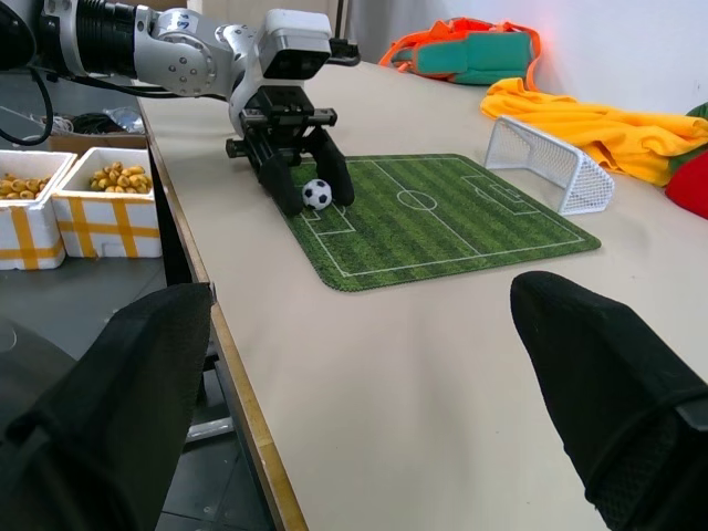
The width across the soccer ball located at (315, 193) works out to 22 mm.
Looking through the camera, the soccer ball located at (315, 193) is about 328 mm away.
